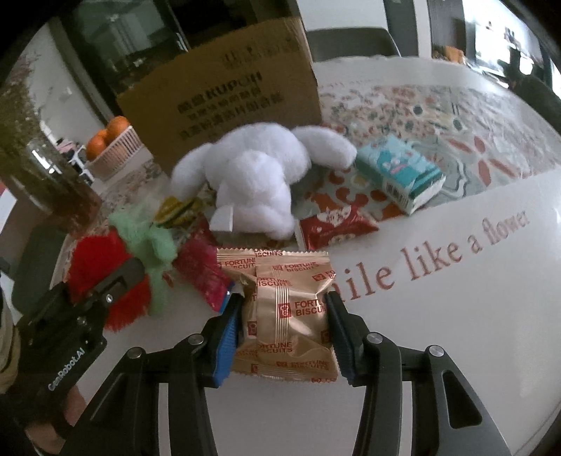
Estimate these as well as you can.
<question>Taking the point at column 307, row 397 as the reference, how far behind it is the point at column 337, row 132 in depth? (in inches) A rough figure will do.</question>
<answer>5 in</answer>
<question>Could you tell me how far apart the point at column 265, row 138 and the point at column 159, row 322 really are? (in inches) A rough figure will do.</question>
<answer>7 in</answer>
<question>Roughly how far is the point at column 276, row 314 from the point at column 225, row 407 in the actual scene? (in inches) A rough figure will do.</question>
<answer>4 in</answer>
<question>I'd like to know which is nearer the camera: the point at column 265, row 138 or the point at column 381, row 220.</question>
<answer>the point at column 265, row 138</answer>
<question>From where the camera stands, is the point at column 276, row 314 or the point at column 225, row 407 closer?</question>
<answer>the point at column 276, row 314</answer>
<question>Please tell me the depth of the point at column 159, row 322 as seen from the camera. (in inches) A rough figure will do.</question>
<answer>7 in</answer>
